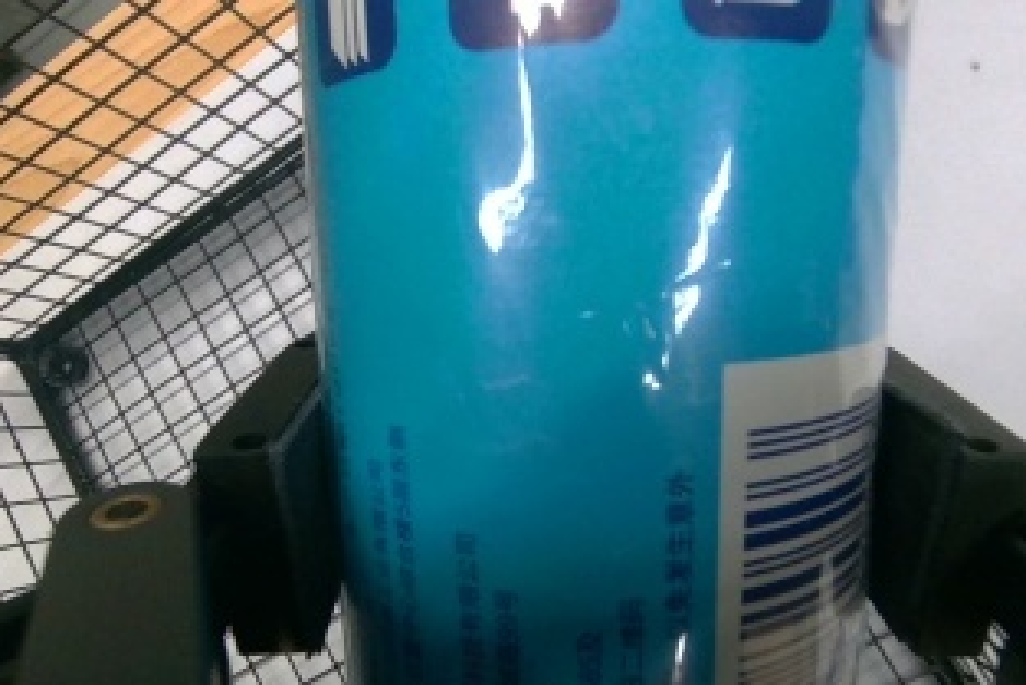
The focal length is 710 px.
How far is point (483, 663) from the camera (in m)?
0.070
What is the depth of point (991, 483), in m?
0.076
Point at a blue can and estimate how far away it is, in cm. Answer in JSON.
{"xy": [601, 165], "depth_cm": 6.2}
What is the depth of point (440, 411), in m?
0.069
